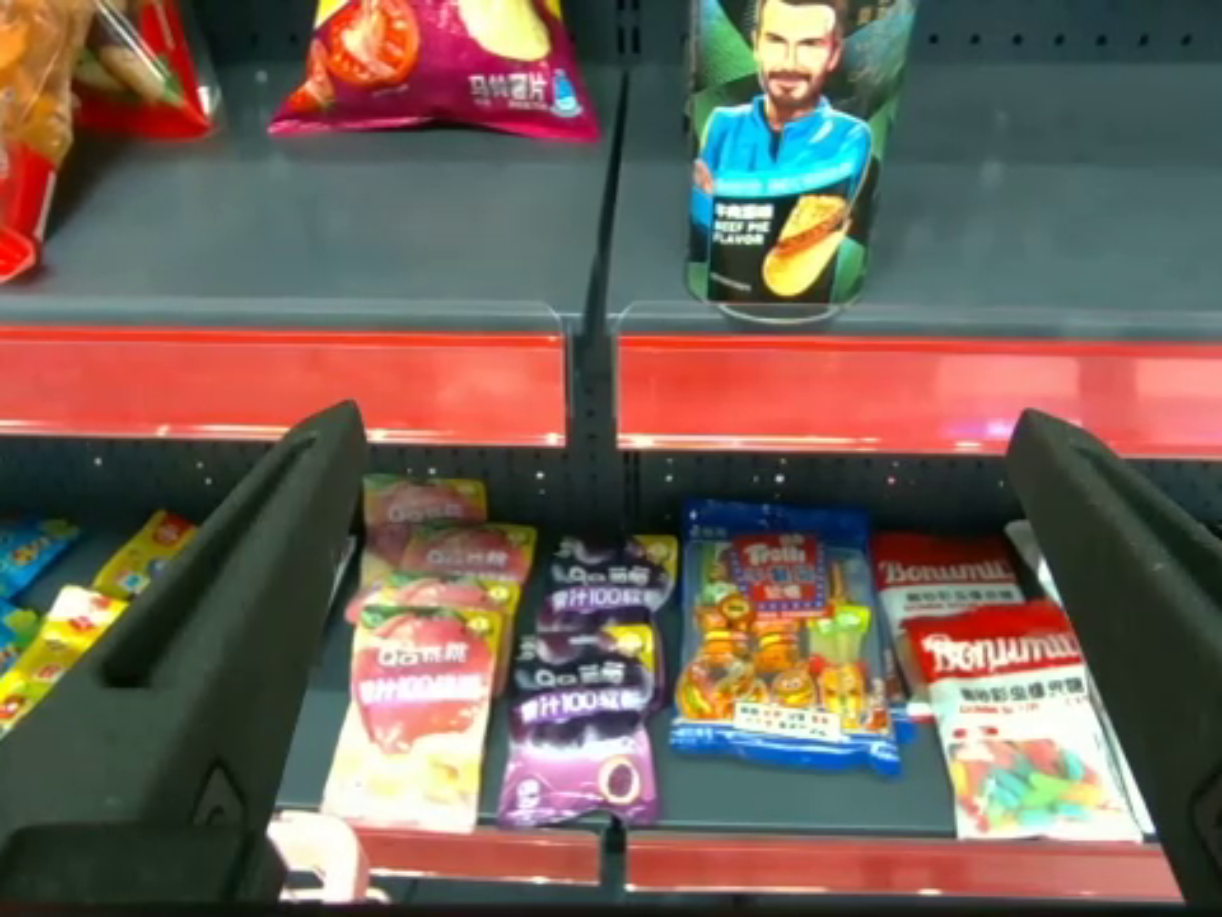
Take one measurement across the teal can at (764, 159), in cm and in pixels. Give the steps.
True span: about 5.8 cm
Edge pixels: (692, 158), (878, 161)
Apparent span = sqrt((878 - 692)^2 + (161 - 158)^2) = 186 px
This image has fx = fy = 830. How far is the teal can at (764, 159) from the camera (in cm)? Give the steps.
Distance from the camera = focal length * true span / apparent span = 830 * 5.8 / 186 = 25.9 cm
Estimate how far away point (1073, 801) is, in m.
0.565
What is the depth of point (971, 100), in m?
0.444
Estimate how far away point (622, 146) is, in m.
0.412
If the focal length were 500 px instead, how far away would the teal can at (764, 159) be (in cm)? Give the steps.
Distance from the camera = focal length * true span / apparent span = 500 * 5.8 / 186 = 15.6 cm
